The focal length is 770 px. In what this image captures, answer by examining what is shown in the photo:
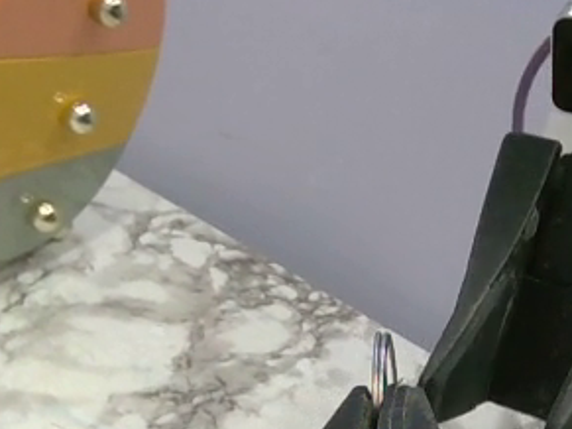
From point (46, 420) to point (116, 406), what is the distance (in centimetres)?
4.8

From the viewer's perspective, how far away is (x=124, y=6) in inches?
20.60

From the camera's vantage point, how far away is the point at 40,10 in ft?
1.550

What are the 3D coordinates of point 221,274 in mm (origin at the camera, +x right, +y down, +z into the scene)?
(-58, 57, 733)

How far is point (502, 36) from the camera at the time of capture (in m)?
0.719

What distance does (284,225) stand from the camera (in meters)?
0.833

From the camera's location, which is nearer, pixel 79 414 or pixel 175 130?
pixel 79 414

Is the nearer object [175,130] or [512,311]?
[512,311]

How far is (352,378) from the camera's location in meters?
0.663

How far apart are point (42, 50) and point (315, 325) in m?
0.346

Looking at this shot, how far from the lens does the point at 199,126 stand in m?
0.840

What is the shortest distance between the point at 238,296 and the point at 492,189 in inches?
18.10

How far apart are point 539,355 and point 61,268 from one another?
0.450 m

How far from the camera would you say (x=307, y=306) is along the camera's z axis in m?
0.748

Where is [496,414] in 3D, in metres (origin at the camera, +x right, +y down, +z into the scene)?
(0.201, 0.191, 0.708)

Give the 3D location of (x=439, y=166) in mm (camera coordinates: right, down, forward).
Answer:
(153, -48, 765)

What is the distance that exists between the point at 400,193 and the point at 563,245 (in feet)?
1.675

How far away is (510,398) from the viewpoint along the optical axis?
27.4 centimetres

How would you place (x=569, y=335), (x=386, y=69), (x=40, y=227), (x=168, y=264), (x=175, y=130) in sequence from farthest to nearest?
(x=175, y=130)
(x=386, y=69)
(x=168, y=264)
(x=40, y=227)
(x=569, y=335)

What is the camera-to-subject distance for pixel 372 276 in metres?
0.813

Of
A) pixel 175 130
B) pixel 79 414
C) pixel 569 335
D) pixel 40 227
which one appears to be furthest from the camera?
pixel 175 130

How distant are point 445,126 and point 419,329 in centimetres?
21.6

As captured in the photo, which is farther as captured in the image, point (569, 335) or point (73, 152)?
point (73, 152)
